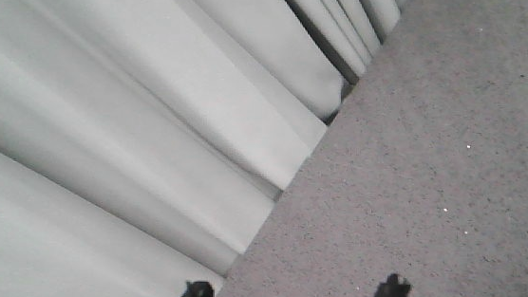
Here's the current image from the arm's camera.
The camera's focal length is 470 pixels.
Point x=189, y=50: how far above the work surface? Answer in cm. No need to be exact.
About 25 cm
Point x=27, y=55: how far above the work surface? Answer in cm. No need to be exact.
About 36 cm
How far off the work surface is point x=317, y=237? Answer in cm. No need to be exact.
About 0 cm
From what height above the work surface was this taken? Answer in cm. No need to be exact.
About 46 cm
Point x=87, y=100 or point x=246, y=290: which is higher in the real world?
Point x=87, y=100
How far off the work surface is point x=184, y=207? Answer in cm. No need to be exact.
About 13 cm
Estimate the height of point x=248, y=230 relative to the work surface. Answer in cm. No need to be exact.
About 2 cm
